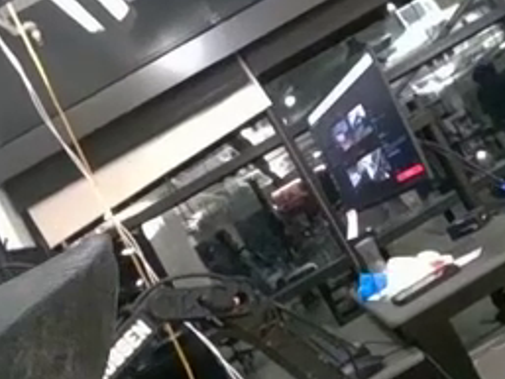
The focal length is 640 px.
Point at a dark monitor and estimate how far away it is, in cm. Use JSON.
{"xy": [358, 124], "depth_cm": 158.2}
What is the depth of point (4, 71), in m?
3.608
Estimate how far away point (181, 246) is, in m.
3.638
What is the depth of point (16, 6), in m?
3.581
